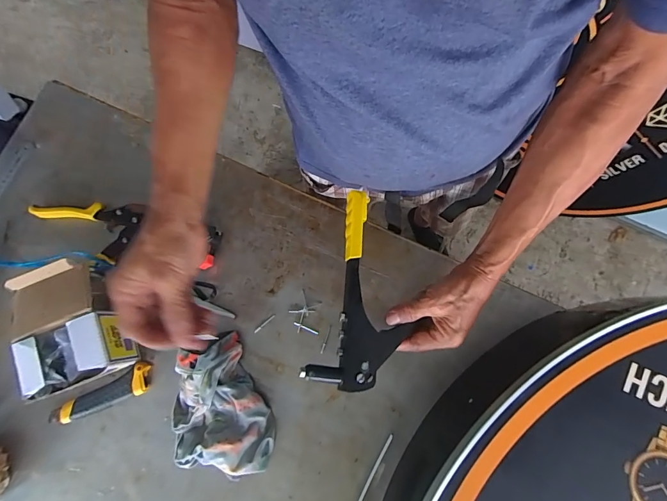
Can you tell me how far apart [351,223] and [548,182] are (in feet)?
0.695

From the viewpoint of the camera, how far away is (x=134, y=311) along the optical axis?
34.0cm

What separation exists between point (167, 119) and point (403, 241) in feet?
1.194

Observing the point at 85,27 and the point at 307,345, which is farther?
the point at 85,27

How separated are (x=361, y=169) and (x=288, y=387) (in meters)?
0.340

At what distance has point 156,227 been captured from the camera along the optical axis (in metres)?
0.332

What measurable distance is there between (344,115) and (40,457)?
2.085ft

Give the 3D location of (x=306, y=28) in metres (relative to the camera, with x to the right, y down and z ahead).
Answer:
(-0.018, -0.143, 0.235)

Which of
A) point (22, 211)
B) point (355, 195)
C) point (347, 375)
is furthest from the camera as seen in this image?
point (22, 211)

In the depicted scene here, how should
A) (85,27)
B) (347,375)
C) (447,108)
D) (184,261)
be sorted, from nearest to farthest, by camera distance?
(447,108), (184,261), (347,375), (85,27)

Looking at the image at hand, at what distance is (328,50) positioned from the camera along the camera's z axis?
0.843 feet

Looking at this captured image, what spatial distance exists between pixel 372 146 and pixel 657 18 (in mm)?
213

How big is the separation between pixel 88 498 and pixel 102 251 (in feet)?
1.144

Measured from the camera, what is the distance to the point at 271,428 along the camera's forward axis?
0.516 metres

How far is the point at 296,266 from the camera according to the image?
0.564m

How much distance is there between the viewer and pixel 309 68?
0.902 ft

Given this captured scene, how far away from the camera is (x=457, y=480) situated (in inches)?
14.46

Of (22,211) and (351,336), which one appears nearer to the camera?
(351,336)

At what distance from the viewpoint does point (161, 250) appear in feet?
1.086

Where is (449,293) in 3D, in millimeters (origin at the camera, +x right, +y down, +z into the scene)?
(128, 48, 403)

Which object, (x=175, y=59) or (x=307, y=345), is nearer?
(x=175, y=59)

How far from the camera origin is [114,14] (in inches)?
60.35

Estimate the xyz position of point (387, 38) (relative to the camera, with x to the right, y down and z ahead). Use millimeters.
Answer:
(37, -144, 248)
